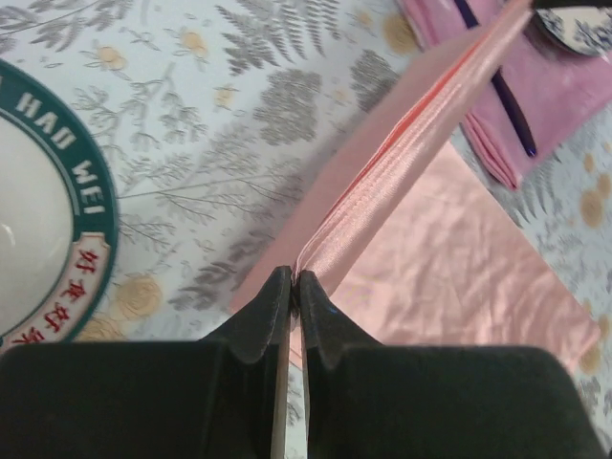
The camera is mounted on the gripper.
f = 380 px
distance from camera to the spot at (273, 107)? 291 millimetres
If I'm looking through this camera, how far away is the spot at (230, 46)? 280 millimetres
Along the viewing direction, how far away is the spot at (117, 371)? 32 millimetres
